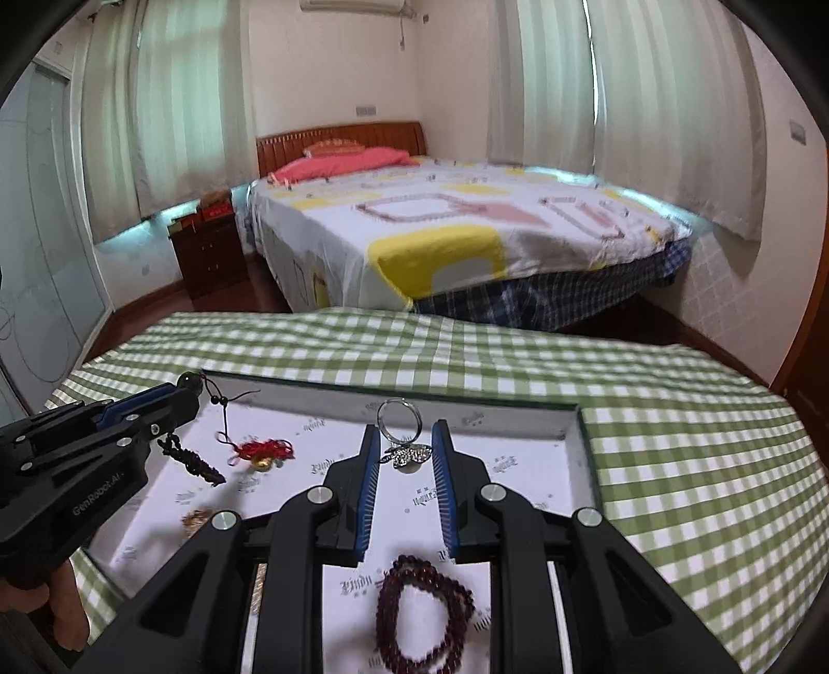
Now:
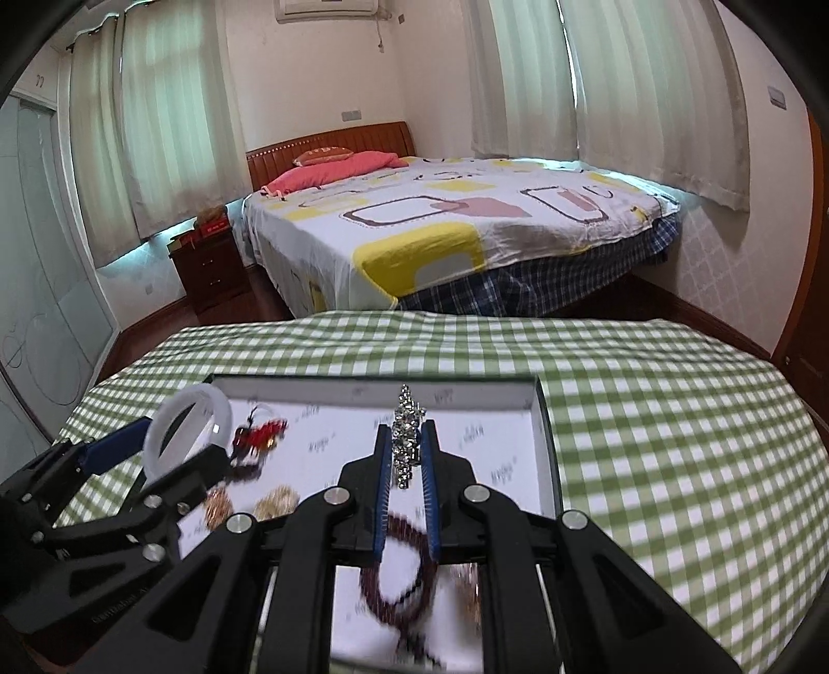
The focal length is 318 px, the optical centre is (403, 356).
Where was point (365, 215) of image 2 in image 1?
[379, 210]
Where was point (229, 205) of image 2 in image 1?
[234, 190]
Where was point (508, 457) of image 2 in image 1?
[544, 493]
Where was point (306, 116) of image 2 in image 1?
[321, 108]
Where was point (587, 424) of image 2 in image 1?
[620, 457]
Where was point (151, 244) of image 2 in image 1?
[151, 224]
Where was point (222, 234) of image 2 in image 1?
[224, 219]
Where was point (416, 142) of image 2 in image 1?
[429, 144]
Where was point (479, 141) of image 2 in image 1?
[493, 147]
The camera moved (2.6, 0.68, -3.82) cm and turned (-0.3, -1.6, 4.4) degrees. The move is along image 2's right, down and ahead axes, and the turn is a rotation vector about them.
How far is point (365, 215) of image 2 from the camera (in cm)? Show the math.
In image 1: (379, 210)
Lens distortion: too large to triangulate
Depth ≈ 61.8 cm
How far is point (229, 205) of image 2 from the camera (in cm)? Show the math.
In image 1: (234, 190)
Lens distortion: too large to triangulate
Depth ≈ 182.3 cm
